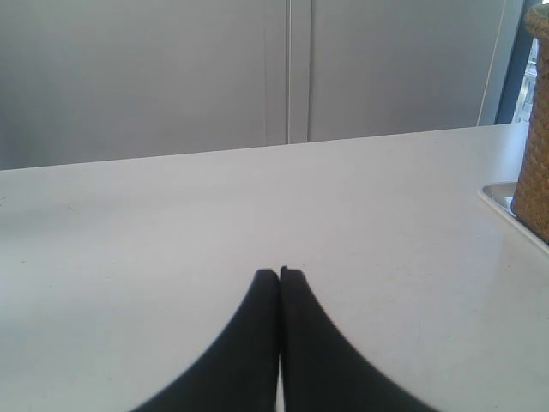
Q: Are the camera and the basket separated by more than 91cm?
A: No.
Q: Tell which is farther away: the surface at (x=496, y=196) or the surface at (x=281, y=45).
A: The surface at (x=281, y=45).
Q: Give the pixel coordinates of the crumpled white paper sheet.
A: Not in view.
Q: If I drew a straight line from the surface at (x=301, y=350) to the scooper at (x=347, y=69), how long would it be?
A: Scooper not found.
